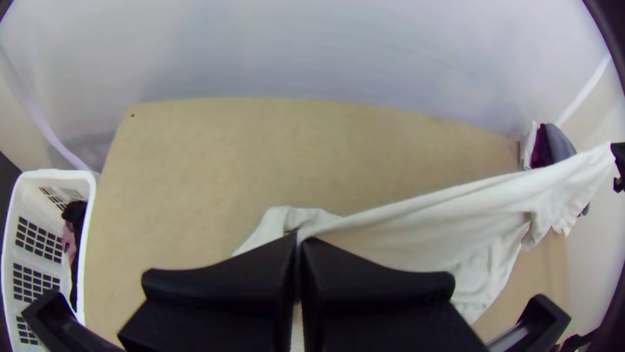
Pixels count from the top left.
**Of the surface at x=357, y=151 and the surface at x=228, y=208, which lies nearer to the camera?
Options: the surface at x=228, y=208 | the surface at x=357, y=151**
the surface at x=228, y=208

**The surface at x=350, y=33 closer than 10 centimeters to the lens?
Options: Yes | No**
No

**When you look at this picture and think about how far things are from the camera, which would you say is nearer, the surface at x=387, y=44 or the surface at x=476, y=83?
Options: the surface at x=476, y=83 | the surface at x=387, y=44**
the surface at x=387, y=44

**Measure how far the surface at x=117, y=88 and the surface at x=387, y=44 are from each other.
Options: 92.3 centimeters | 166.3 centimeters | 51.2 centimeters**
51.2 centimeters

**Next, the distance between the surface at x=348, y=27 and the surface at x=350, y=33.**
1.1 centimeters

